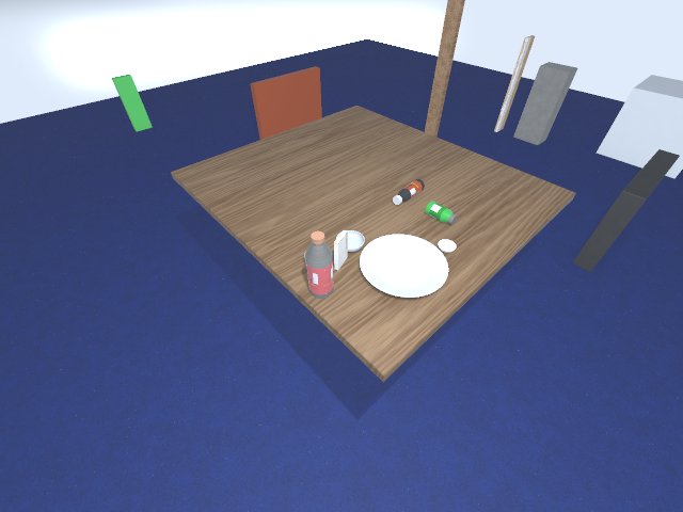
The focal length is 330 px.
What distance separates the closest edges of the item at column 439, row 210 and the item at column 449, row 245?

Approx. 7.0 cm.

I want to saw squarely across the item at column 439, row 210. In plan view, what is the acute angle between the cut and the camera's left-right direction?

Approx. 43°.

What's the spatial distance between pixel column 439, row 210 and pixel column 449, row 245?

Approx. 12.5 cm.

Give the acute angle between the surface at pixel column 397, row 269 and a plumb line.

Approx. 90°.

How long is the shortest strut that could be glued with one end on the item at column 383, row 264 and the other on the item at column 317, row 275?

Approx. 8.1 cm.

